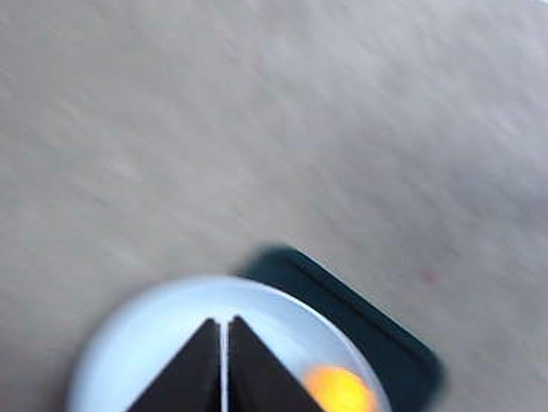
Is the spot at pixel (268, 3) nearer to the point the photo was taken from than the spot at pixel (199, 255)?
no
Find which of the spot at pixel (72, 18) and the spot at pixel (33, 272) lies farther from the camera.
the spot at pixel (72, 18)
Can you tell if the spot at pixel (459, 411) is more than 13 inches away from the camera?
yes
Find the real distance, not the image one, between the spot at pixel (374, 188) and the spot at pixel (459, 411).
8.2 inches
distance camera the spot at pixel (374, 188)
24.7 inches
How far is the spot at pixel (2, 140) located from the spot at pixel (268, 3)?
14.0 inches
